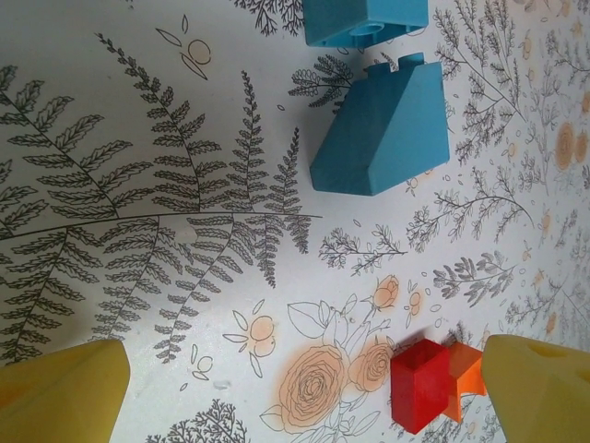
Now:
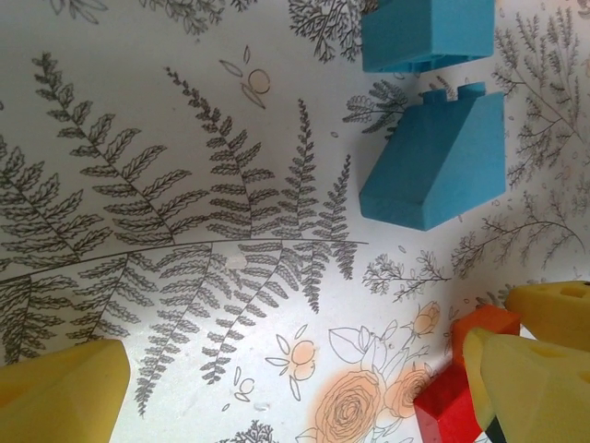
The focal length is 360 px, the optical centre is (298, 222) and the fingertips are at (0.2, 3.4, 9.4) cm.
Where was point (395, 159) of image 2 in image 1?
[342, 130]
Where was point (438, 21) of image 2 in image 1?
out of view
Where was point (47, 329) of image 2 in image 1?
out of view
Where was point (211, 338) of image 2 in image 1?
[164, 315]
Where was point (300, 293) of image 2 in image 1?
[255, 267]
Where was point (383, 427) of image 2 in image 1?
[349, 402]
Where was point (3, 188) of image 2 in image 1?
out of view
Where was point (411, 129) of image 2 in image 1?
[357, 101]
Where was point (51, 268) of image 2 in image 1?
out of view
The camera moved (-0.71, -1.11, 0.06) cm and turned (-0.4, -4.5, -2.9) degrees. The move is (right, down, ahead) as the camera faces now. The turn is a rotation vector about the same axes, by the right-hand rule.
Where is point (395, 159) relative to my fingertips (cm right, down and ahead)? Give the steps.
Same point in image 1: (342, 130)
Lens distortion: small
Corrected for the turn = (342, 130) rotated by (0.4, 4.5, 2.9) degrees = (376, 129)
Disparity in y = 129 - 159 = -30 px
Pixels from centre = 129 - 222 = -93 px
Depth = (focal length × move down - pixels from centre × move ahead) / disparity = (360 × (-1.11) - (-93) × 0.06) / (-30) = (-399.6 - (-5.58)) / (-30) = -394.02 / (-30) = 13.1 cm
Right of the camera = (x - centre x) × depth / focal length = (395 - 298) × 13.1 / 360 = 3.5 cm
Down from the camera = (y - centre y) × depth / focal length = (159 - 222) × 13.1 / 360 = -2.3 cm
Offset = (right, down, depth) - fingertips = (3.5, -2.3, 13.1) - (0.2, 3.4, 9.4) = (3.3, -5.7, 3.7) cm
Between the fingers? no
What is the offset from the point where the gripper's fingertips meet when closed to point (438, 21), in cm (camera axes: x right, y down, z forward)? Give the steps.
Same point in image 1: out of view, so can't triangulate
Depth ≈ 10.6 cm
Right of the camera = (x - centre x) × depth / focal length = (438 - 298) × 10.6 / 360 = 4.1 cm
Down from the camera = (y - centre y) × depth / focal length = (21 - 222) × 10.6 / 360 = -5.9 cm
Offset = (right, down, depth) - fingertips = (4.1, -5.9, 10.6) - (0.2, 3.4, 9.4) = (3.9, -9.3, 1.2) cm
Between the fingers? no
